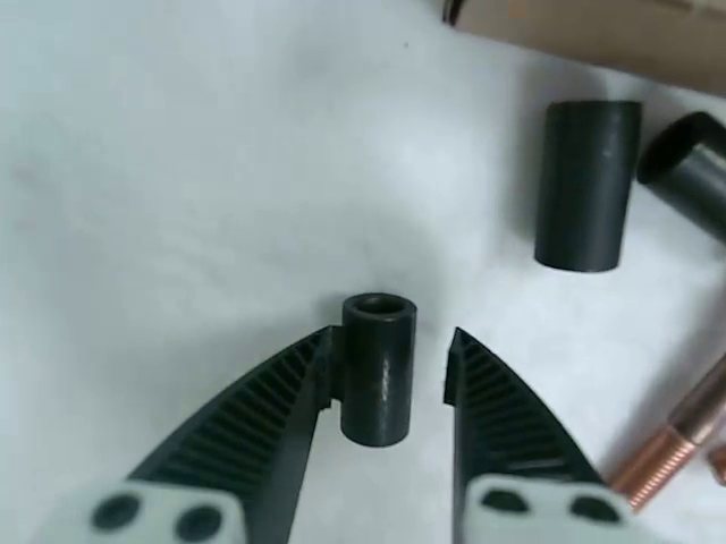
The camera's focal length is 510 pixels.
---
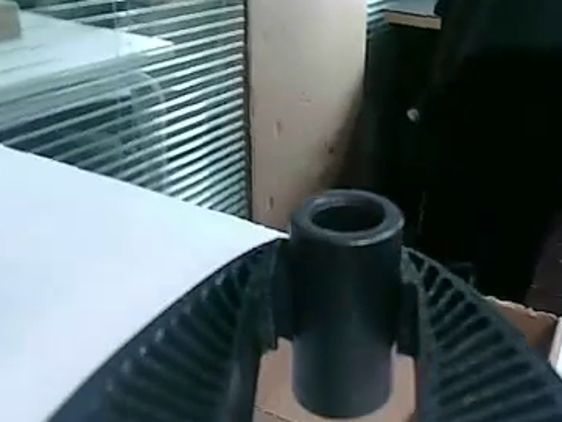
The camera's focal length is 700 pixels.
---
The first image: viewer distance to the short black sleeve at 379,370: 4.6 inches
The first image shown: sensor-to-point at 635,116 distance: 3.9 inches
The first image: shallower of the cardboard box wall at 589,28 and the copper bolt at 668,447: the cardboard box wall
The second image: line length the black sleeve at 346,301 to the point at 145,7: 38.2 inches
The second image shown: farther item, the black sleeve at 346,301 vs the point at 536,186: the point at 536,186
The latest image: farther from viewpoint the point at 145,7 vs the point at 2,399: the point at 145,7
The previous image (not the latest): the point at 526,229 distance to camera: 4.8 inches
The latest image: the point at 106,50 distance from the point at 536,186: 24.1 inches
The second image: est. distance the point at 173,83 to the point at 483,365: 41.3 inches
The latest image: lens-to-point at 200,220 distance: 24.2 inches
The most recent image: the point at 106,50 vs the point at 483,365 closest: the point at 483,365
